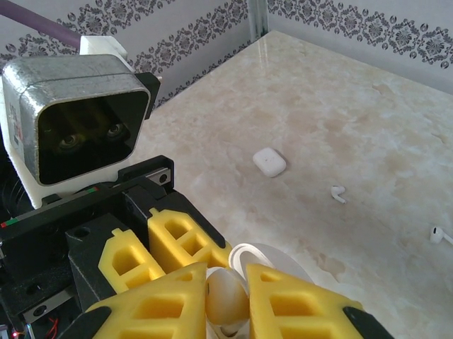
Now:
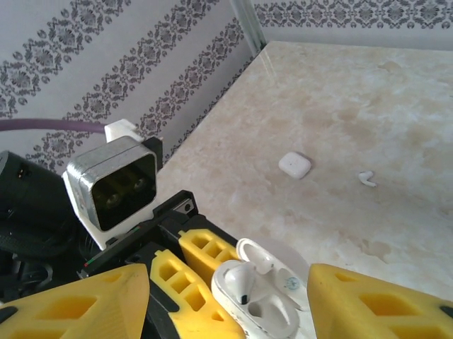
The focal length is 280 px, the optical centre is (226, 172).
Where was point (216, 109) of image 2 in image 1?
[200, 83]
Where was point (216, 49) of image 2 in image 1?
[216, 19]
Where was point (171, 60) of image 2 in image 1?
[165, 15]
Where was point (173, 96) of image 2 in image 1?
[157, 55]
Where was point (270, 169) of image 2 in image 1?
[242, 160]
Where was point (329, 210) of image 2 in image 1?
[294, 216]
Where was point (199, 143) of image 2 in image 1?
[173, 113]
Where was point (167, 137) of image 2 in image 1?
hidden
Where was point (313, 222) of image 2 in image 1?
[274, 225]
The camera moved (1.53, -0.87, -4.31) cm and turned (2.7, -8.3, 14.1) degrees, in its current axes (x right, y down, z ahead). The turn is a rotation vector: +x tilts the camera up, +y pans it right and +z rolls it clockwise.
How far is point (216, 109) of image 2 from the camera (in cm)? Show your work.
In image 1: (200, 83)
Lens distortion: small
Corrected for the turn = (200, 83) rotated by (-2.7, 8.3, -14.1) degrees = (221, 102)
Parallax in y = 102 - 109 = -7 px, too small to triangulate
Depth ≈ 76.7 cm
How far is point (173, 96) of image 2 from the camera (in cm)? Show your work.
In image 1: (157, 55)
Lens distortion: small
Corrected for the turn = (157, 55) rotated by (-2.7, 8.3, -14.1) degrees = (176, 88)
Parallax in y = 88 - 96 = -8 px, too small to triangulate
Depth ≈ 75.8 cm
